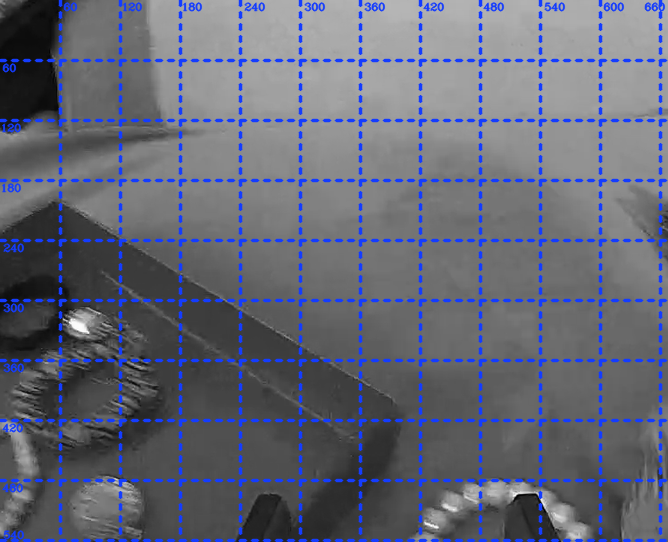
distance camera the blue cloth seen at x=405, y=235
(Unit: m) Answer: 0.315 meters.
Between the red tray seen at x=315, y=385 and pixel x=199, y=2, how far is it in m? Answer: 0.384 meters.
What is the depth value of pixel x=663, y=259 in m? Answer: 0.303 meters.
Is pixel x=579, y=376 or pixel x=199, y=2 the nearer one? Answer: Pixel x=579, y=376.
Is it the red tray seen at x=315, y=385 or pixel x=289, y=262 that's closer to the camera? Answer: The red tray seen at x=315, y=385.
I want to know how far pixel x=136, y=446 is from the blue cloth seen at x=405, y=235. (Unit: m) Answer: 0.189 meters.
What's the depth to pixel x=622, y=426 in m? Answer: 0.204 meters.
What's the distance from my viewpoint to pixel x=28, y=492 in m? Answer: 0.173 meters.
